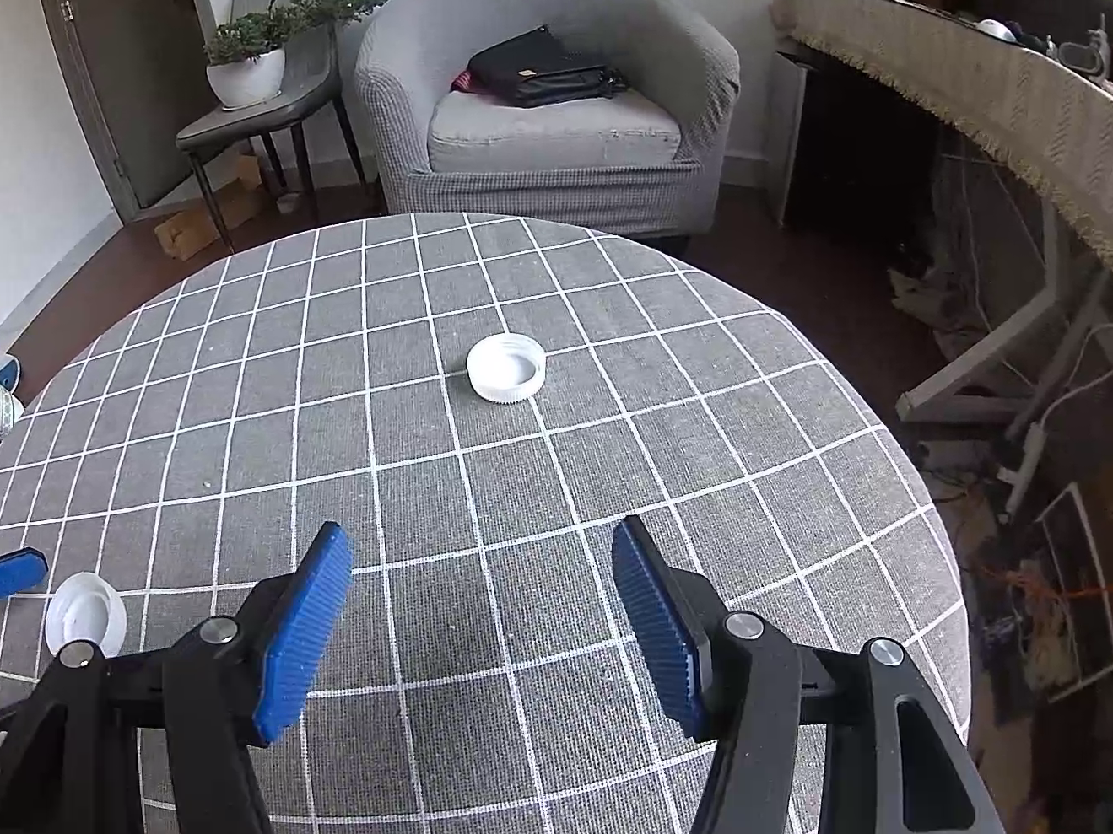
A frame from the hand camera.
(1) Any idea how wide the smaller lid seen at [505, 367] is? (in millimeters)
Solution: Somewhere near 32 mm.
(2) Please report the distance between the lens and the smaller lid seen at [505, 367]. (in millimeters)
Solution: About 209 mm from the camera.
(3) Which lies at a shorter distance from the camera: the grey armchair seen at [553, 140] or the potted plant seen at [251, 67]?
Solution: The grey armchair sits closer.
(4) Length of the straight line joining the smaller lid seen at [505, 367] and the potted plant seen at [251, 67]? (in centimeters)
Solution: About 131.2 cm, straight-line.
